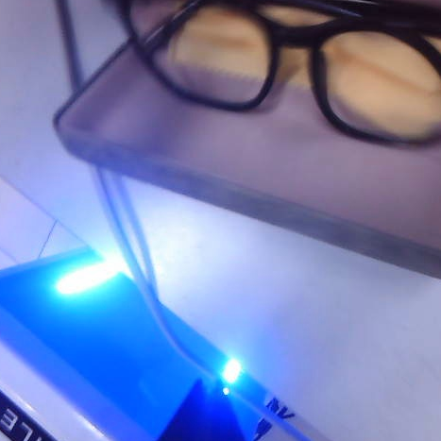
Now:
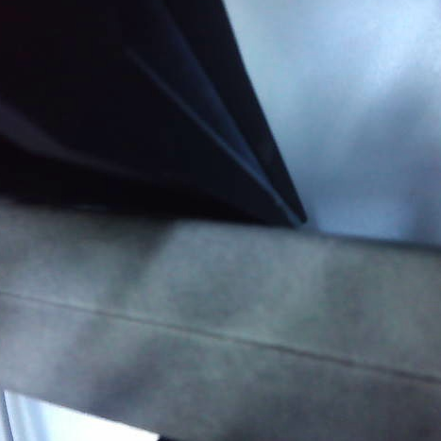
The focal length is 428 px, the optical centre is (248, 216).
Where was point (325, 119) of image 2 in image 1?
out of view
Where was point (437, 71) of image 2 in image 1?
out of view
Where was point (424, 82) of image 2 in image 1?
out of view
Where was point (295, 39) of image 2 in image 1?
out of view
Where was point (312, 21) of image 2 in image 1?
out of view
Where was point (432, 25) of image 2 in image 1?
out of view
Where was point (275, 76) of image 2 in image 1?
out of view
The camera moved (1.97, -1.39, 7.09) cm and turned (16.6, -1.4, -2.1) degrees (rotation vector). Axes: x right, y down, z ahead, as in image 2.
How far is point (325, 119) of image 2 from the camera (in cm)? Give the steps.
In image 1: out of view, so can't triangulate
Estimated depth ≈ 12.7 cm
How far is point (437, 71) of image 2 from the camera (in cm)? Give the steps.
In image 1: out of view, so can't triangulate
Estimated depth ≈ 11.8 cm
